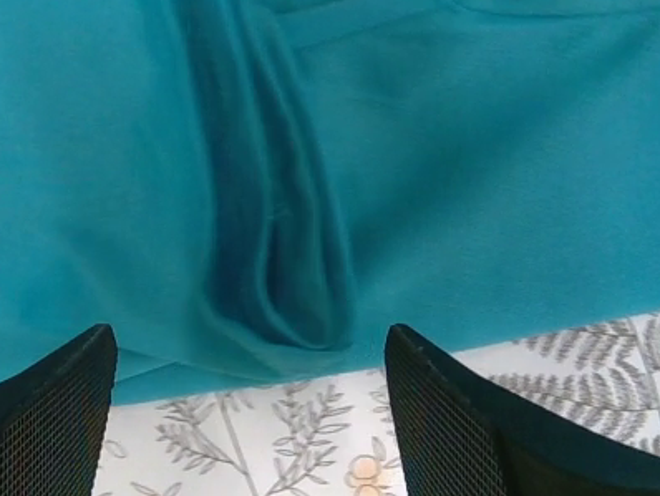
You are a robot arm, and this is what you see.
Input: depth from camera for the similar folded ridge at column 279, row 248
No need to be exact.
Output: 0.18 meters
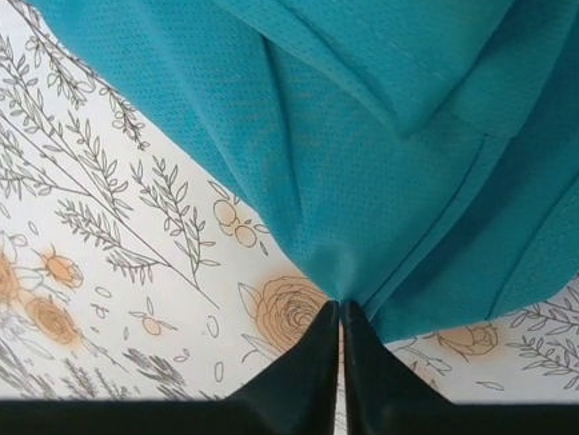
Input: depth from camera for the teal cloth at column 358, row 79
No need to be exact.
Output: 0.12 meters
